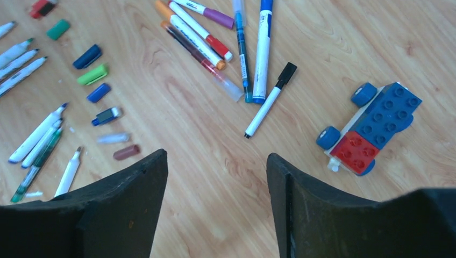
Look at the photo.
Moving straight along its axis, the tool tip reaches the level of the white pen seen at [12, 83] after 17 cm.
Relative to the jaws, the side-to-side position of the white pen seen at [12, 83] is 29 cm to the left.
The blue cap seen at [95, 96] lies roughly 23 cm from the fingertips.
